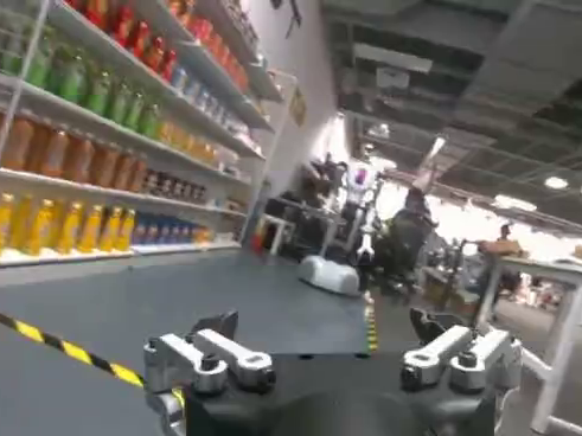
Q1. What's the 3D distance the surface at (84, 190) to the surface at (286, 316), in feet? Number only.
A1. 4.5

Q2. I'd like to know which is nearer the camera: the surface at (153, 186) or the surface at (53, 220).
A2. surface at (53, 220)

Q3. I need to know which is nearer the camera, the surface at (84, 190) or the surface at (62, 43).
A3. surface at (62, 43)

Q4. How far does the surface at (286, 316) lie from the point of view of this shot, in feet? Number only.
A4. 8.3

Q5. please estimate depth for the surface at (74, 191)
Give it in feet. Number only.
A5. 6.1

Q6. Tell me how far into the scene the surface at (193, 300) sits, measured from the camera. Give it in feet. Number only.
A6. 7.3

